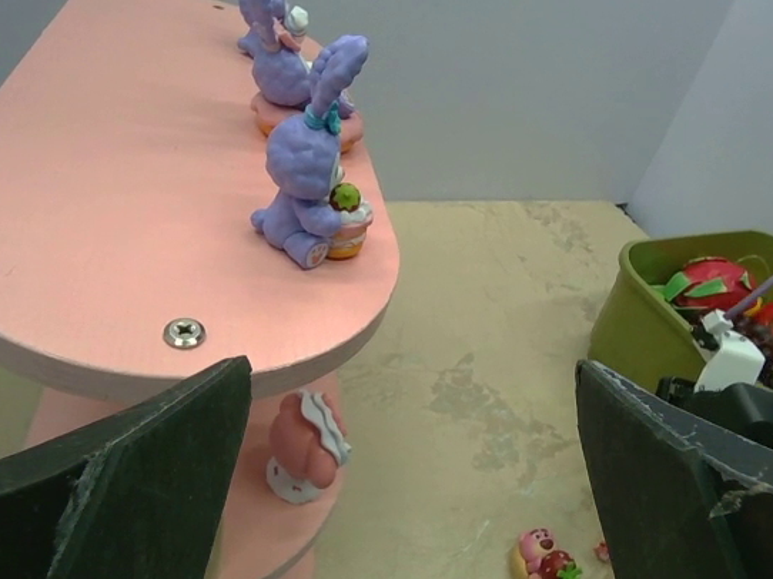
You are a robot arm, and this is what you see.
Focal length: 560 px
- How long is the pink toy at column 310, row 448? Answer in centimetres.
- 6.7 cm.
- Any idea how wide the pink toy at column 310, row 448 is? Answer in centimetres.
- 4.4 cm.
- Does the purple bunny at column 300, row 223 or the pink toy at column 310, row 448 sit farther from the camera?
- The pink toy.
